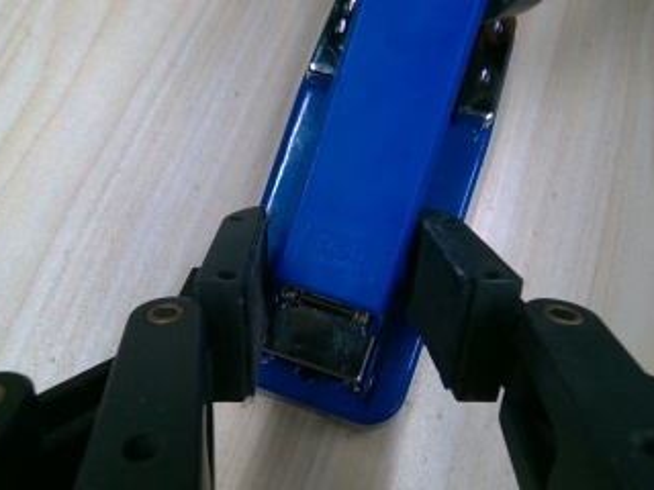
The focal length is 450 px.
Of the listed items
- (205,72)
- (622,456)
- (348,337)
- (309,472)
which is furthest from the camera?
(205,72)

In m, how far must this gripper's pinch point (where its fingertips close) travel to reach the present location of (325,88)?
0.042

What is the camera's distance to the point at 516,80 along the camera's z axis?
0.494ft

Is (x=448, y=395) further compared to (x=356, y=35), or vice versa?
(x=448, y=395)

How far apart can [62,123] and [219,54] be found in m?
0.053

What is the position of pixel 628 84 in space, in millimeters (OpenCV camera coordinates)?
(103, -55, 155)

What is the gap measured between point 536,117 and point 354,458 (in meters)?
0.119

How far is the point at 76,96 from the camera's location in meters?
0.132

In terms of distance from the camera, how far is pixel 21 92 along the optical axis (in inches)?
5.15

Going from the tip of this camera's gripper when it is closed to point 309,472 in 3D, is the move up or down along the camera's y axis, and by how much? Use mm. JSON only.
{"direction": "down", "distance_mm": 55}

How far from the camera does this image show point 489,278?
0.230 feet

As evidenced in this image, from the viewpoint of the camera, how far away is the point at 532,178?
14.1 centimetres

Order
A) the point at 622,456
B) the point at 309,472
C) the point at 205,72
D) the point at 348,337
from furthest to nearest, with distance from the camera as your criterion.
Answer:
the point at 205,72, the point at 309,472, the point at 348,337, the point at 622,456

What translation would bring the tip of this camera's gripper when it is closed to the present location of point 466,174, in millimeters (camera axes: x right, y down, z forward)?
(31, -21, 6)

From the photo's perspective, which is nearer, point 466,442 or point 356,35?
point 356,35

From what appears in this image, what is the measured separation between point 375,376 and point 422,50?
0.231 feet

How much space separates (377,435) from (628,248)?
3.76 inches

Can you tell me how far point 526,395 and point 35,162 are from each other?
13.7 cm

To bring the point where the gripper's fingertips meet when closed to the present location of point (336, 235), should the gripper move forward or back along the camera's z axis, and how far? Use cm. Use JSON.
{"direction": "back", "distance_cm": 3.0}

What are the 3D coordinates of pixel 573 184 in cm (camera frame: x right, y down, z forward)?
(7.7, -1.9, 14.2)

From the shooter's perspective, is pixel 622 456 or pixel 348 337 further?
pixel 348 337

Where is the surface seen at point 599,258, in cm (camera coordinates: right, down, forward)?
(8.2, 0.4, 13.6)

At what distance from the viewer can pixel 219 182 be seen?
0.130 metres

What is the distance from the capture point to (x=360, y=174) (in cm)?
8.4

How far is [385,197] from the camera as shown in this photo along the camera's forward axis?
0.274 feet

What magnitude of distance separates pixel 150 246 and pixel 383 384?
0.073m

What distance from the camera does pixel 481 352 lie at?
73 mm
